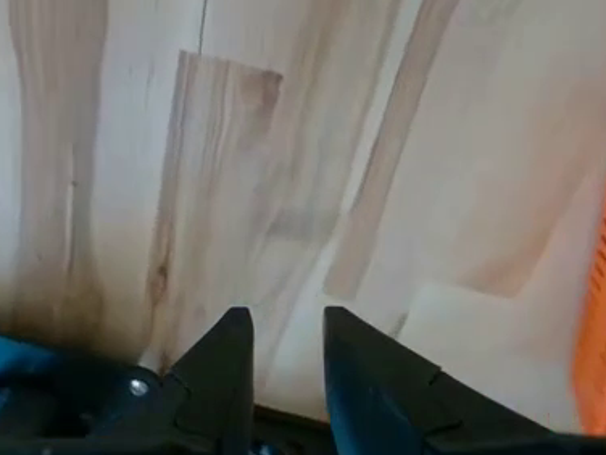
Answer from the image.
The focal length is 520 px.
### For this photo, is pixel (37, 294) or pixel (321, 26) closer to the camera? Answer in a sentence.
Of pixel (321, 26) and pixel (37, 294), the one nearer the lens is pixel (321, 26).

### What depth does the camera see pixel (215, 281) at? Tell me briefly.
The z-distance from the camera to pixel (215, 281) is 26 centimeters.

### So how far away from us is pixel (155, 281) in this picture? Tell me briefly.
Pixel (155, 281) lies at roughly 26 centimeters from the camera.

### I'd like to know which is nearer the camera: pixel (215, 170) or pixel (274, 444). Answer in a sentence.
Between pixel (274, 444) and pixel (215, 170), the nearer to the camera turns out to be pixel (215, 170).

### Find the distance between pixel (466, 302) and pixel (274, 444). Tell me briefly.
Going straight from pixel (466, 302) to pixel (274, 444) covers 12 centimeters.

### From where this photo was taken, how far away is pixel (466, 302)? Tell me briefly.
Judging by eye, pixel (466, 302) is 26 centimeters from the camera.

